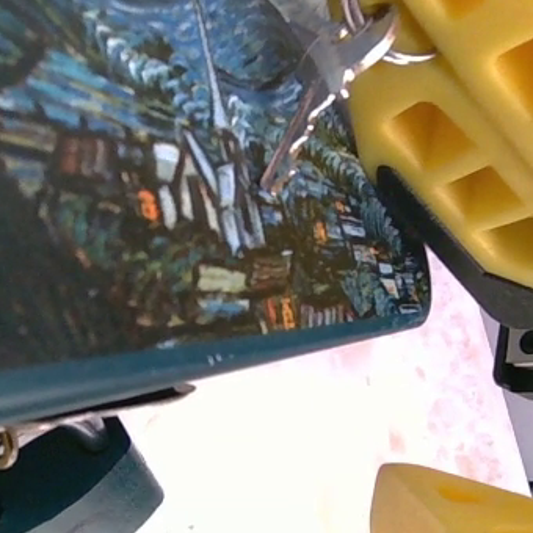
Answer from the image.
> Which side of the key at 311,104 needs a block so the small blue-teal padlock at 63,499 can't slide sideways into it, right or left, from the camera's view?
left
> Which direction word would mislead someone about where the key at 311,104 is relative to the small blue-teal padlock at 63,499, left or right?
left
